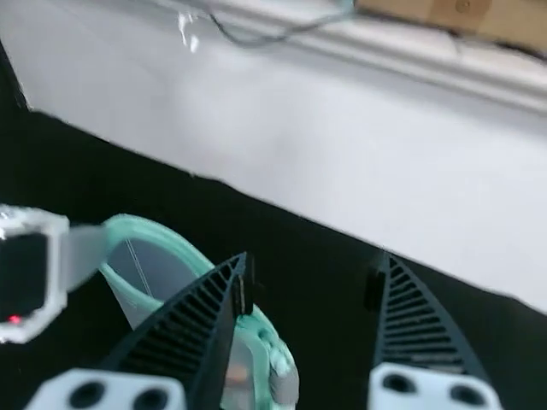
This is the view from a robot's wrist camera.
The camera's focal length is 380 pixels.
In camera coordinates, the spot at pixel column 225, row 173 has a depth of 53.9 cm.
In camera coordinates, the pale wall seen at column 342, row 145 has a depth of 42.0 cm.
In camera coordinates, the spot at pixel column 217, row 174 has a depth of 54.8 cm.
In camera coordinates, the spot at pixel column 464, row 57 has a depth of 29.4 cm.
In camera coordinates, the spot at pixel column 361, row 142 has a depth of 40.7 cm.
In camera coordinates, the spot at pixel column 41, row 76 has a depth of 59.1 cm.
